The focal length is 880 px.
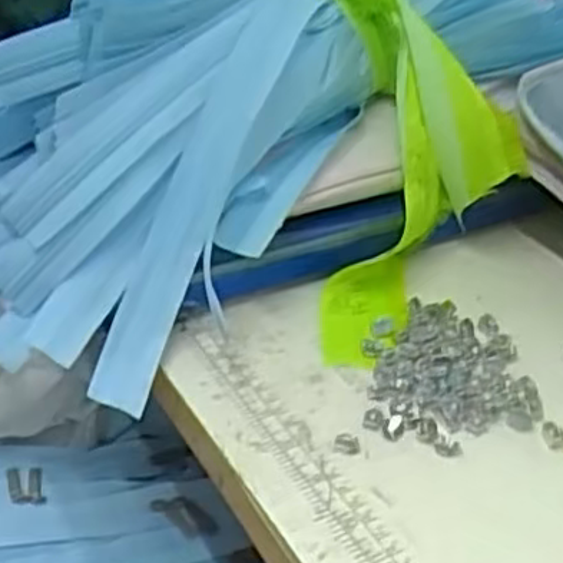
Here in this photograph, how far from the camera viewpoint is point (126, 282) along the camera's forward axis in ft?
1.632

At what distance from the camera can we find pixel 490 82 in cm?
63.7

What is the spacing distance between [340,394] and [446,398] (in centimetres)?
5.6

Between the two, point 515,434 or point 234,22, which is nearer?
point 515,434

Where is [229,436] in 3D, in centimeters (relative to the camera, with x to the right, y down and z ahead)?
(-2.7, 8.1, 45.6)

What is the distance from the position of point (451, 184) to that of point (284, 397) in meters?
0.184

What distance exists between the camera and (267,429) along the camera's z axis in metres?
0.461

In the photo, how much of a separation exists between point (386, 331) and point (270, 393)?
0.082 metres

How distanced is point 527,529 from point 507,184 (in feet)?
0.764

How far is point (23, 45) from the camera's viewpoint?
0.520 m

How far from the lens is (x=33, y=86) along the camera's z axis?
524mm

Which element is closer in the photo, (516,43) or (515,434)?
(515,434)

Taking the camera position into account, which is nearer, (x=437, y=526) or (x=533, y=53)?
(x=437, y=526)

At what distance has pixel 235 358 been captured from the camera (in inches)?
19.77

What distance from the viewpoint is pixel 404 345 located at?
0.505 meters

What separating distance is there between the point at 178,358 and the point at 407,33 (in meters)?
0.252

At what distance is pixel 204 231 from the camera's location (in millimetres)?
516

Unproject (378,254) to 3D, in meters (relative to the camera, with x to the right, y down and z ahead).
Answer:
(0.060, -0.016, 0.552)

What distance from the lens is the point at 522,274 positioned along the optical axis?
1.876 ft

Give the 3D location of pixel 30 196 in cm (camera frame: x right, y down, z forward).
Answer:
(-13.6, -4.5, 47.6)

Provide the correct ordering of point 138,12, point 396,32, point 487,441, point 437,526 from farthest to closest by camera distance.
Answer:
point 396,32 > point 138,12 > point 487,441 > point 437,526

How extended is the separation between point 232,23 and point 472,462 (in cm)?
29.3

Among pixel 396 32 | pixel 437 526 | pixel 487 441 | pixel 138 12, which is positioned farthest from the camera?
pixel 396 32
